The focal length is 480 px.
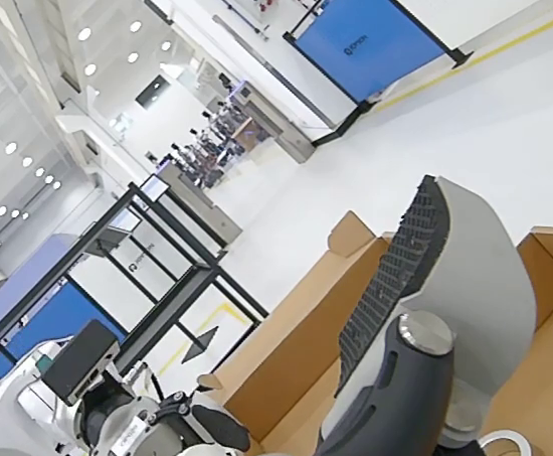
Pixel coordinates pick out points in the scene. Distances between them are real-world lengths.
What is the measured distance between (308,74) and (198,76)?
2.151 meters

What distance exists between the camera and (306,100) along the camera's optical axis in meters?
3.893

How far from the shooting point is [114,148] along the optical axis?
5626mm

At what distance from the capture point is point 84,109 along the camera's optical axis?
575.9cm

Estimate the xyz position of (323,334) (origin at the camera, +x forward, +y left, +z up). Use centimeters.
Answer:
(69.1, -6.0, -14.8)

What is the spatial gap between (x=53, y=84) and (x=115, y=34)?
102.3cm

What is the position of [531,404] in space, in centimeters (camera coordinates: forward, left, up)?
(42.8, -19.7, -13.8)

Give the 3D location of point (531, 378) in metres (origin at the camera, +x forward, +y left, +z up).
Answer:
(0.445, -0.205, -0.124)

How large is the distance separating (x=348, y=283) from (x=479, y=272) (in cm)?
61.5

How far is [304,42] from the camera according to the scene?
3948 mm

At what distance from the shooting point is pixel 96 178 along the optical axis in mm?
6095

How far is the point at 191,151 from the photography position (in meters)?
5.599

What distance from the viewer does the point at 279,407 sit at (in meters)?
0.670

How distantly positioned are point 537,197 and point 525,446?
71.93 inches

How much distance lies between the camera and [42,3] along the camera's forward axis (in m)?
4.688

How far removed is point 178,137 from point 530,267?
217.08 inches

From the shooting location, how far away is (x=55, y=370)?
0.383 m
